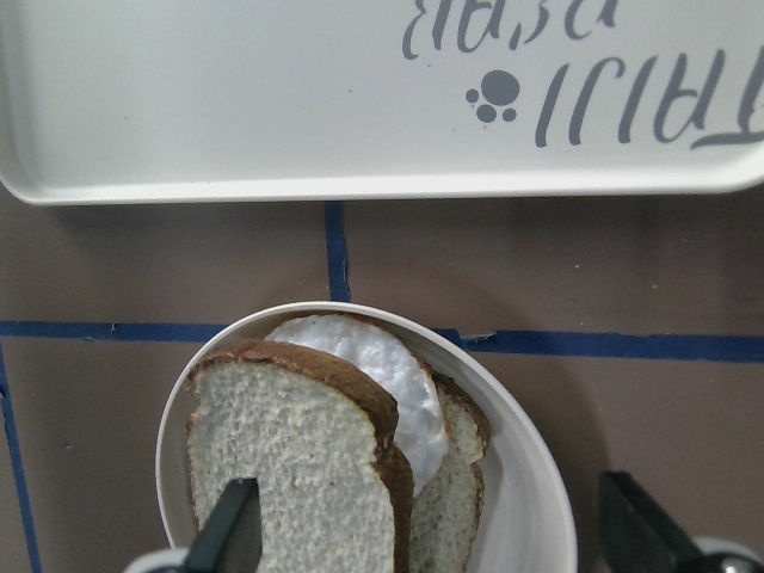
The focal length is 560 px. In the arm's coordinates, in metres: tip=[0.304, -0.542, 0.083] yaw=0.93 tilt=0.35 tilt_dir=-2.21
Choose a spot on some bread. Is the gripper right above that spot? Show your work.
Bread: pixel (290, 417)
Where the gripper would land: (473, 410)
Error right in the image ≈ -0.066 m
Error up in the image ≈ 0.001 m
Image right, in the arm's axes = (cos(yaw), sin(yaw)) = (cos(0.93), sin(0.93)) = (0.598, 0.802)
Image up, in the arm's axes = (-sin(yaw), cos(yaw)) = (-0.802, 0.598)
Move = error right · image right + error up · image up = -0.066 · (0.598, 0.802) + 0.001 · (-0.802, 0.598) = (-0.040, -0.052) m
Goal = tip + move = (0.304, -0.542) + (-0.040, -0.052) = (0.264, -0.594) m
Distance to move = √((-0.040)² + (-0.052)²) = 0.066 m
Lined up (within 0.02 m)? 0.066 ≥ 0.02, so no
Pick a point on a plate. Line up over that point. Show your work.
Plate: pixel (527, 534)
Where the gripper would land: (473, 410)
Error right in the image ≈ 0.020 m
Error up in the image ≈ -0.056 m
Image right, in the arm's axes = (cos(yaw), sin(yaw)) = (cos(0.93), sin(0.93)) = (0.598, 0.802)
Image up, in the arm's axes = (-sin(yaw), cos(yaw)) = (-0.802, 0.598)
Move = error right · image right + error up · image up = 0.020 · (0.598, 0.802) + (-0.056) · (-0.802, 0.598) = (0.057, -0.017) m
Goal = tip + move = (0.304, -0.542) + (0.057, -0.017) = (0.361, -0.559) m
Distance to move = √(0.057² + (-0.017)²) = 0.059 m
Lined up before moving (within 0.02 m)? 0.059 ≥ 0.02, so no
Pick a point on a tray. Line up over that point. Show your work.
Tray: pixel (136, 100)
Where the gripper would land: (473, 410)
Error right in the image ≈ -0.166 m
Error up in the image ≈ 0.139 m
Image right, in the arm's axes = (cos(yaw), sin(yaw)) = (cos(0.93), sin(0.93)) = (0.598, 0.802)
Image up, in the arm's axes = (-sin(yaw), cos(yaw)) = (-0.802, 0.598)
Move = error right · image right + error up · image up = -0.166 · (0.598, 0.802) + 0.139 · (-0.802, 0.598) = (-0.211, -0.050) m
Goal = tip + move = (0.304, -0.542) + (-0.211, -0.050) = (0.093, -0.592) m
Distance to move = √((-0.211)² + (-0.050)²) = 0.217 m
Lined up before moving (within 0.02 m)? 0.217 ≥ 0.02, so no
